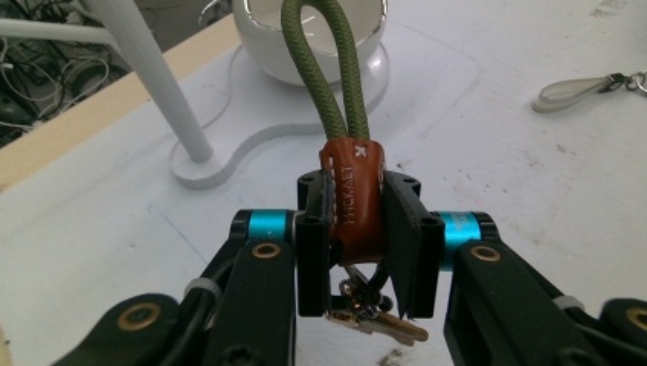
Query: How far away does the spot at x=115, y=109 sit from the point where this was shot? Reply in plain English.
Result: The spot at x=115, y=109 sits 37.1 cm from the camera.
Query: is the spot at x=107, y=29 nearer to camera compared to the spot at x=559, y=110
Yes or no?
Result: Yes
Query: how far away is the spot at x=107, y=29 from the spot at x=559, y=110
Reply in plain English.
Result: Taking depth into account, the spot at x=559, y=110 and the spot at x=107, y=29 are 37.2 cm apart.
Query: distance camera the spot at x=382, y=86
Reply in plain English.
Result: The camera depth at the spot at x=382, y=86 is 32.8 cm.
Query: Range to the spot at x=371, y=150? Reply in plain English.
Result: The spot at x=371, y=150 is at a depth of 9.6 cm.
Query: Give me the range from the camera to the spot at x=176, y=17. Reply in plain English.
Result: Measured from the camera, the spot at x=176, y=17 is 152.6 cm away.
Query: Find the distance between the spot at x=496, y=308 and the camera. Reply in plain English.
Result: The spot at x=496, y=308 sits 5.5 cm from the camera.
